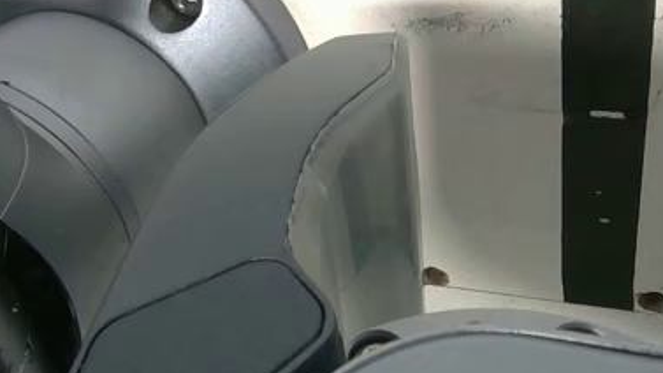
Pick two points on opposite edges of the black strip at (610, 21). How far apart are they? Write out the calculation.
Actual size ~ 1.9 cm
Edge pixels: (563, 18), (652, 24)
Apparent size = sqrt((652 - 563)**2 + (24 - 18)**2) = 89 px
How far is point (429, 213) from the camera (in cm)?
20.1
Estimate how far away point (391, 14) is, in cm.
16.8
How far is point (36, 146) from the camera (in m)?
0.13
